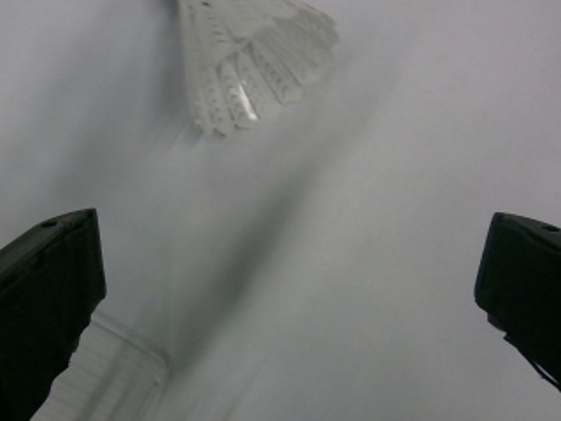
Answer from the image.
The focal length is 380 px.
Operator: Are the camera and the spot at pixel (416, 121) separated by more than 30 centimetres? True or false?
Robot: False.
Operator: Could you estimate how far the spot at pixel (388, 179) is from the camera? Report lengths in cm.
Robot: 18.3
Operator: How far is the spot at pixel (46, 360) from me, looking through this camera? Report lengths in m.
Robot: 0.068
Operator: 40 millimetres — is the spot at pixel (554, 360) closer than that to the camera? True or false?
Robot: False.
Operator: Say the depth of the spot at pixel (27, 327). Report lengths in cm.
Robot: 6.3
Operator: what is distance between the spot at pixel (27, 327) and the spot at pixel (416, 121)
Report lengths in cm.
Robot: 17.1
